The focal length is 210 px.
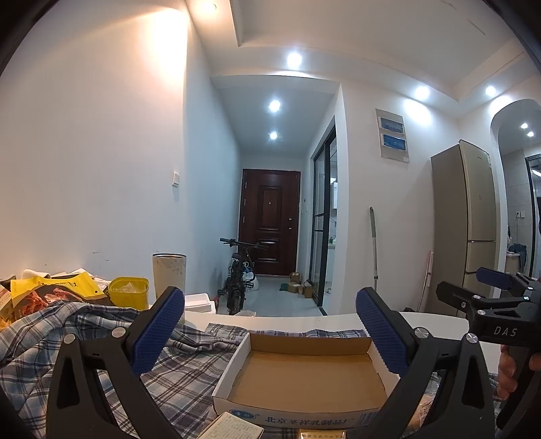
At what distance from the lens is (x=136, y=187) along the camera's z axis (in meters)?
0.85

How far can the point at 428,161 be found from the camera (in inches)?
59.00

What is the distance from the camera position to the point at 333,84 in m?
1.59

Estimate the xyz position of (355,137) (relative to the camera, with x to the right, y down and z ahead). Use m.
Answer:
(0.714, -0.755, 1.512)

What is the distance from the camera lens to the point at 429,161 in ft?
4.92

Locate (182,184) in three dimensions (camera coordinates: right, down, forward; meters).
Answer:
(-0.638, -0.315, 1.396)

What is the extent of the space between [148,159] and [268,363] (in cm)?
106.6

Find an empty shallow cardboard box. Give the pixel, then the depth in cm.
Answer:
(304, 375), 26.6 cm

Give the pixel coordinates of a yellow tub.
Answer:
(128,292)

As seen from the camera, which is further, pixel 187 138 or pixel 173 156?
pixel 187 138

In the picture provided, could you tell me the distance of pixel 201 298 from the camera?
4.398 feet

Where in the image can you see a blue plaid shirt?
(189,368)

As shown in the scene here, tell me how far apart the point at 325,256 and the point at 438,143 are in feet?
6.39

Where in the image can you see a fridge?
[470,220]

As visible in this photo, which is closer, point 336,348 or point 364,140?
point 336,348

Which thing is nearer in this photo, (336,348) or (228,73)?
(336,348)

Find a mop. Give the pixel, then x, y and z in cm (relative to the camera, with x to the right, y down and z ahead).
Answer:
(374, 246), at (80.2, 14.3, 145.6)

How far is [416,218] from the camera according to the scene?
58.68 inches

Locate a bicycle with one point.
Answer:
(238,276)

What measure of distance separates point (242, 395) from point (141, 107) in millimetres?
1138

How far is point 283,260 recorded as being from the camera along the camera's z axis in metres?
4.14

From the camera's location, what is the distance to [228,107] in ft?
7.39

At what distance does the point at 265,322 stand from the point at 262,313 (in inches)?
76.68
